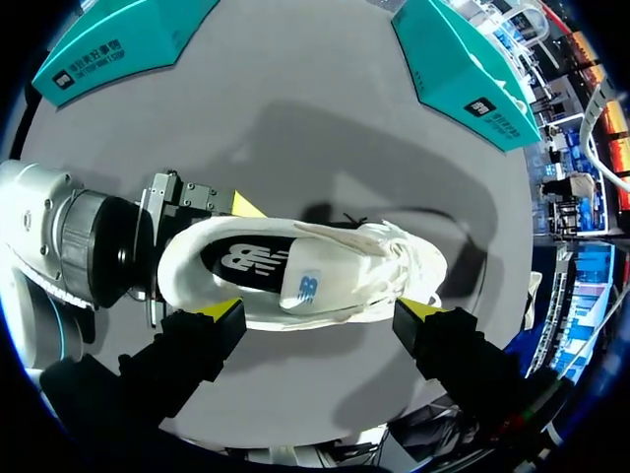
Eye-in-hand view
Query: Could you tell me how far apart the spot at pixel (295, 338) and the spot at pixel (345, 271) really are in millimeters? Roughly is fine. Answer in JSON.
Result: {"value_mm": 129}
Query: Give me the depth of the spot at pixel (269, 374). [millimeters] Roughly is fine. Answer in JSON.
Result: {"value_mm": 207}
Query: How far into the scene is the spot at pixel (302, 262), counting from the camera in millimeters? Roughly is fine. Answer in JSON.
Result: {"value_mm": 143}
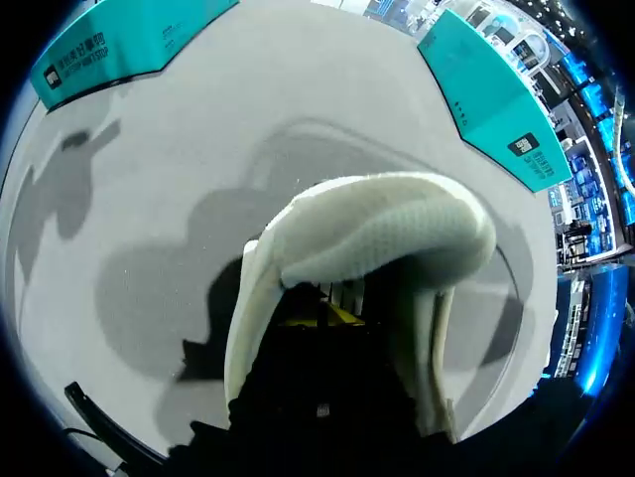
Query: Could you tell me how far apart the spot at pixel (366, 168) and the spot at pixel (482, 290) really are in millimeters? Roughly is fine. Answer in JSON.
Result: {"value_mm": 197}
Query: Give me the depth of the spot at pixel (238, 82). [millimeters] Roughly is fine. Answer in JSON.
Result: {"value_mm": 161}
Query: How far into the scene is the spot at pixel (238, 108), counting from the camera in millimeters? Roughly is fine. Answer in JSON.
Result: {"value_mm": 154}
